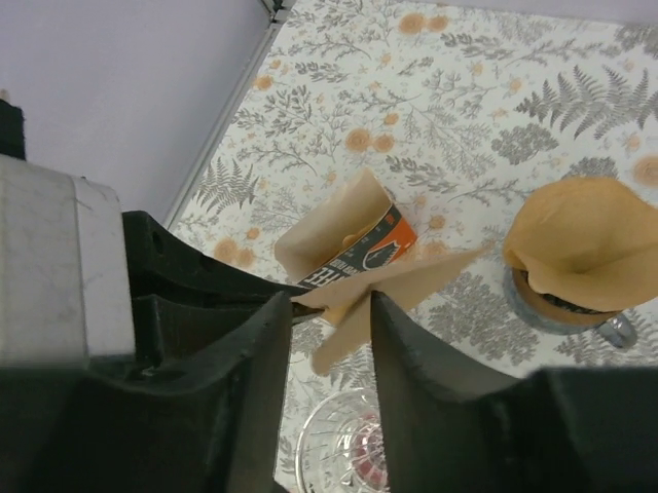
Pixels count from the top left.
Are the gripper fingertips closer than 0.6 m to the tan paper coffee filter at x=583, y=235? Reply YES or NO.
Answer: YES
